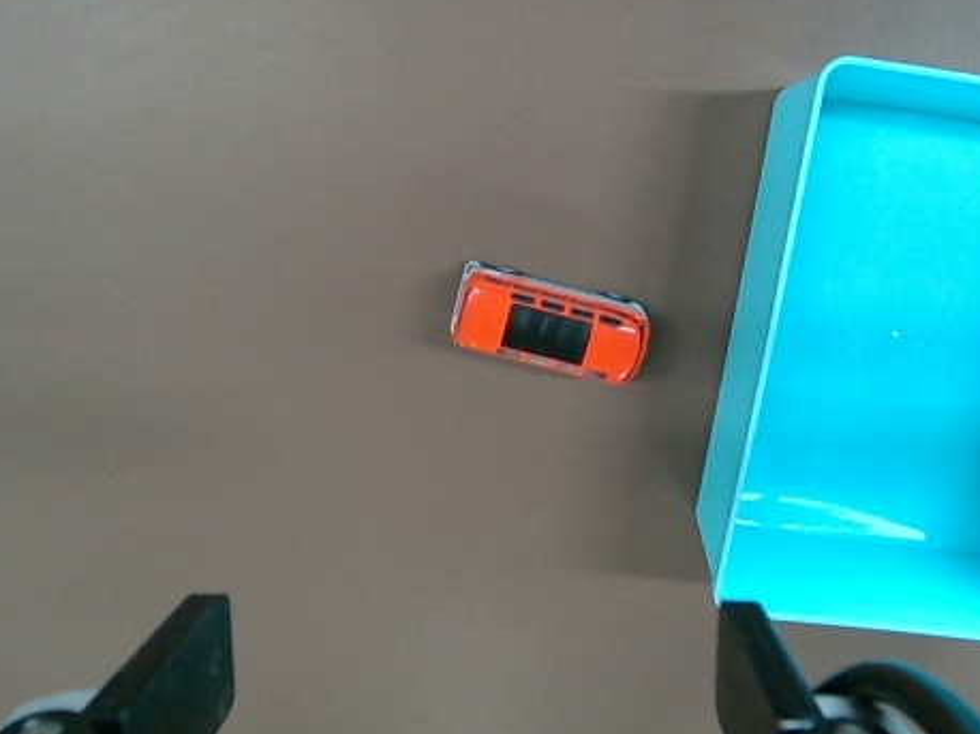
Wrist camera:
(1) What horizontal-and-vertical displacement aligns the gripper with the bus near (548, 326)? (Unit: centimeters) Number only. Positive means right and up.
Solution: [2.2, 1.5]
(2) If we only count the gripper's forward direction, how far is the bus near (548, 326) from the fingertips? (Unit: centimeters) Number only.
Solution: 33.2
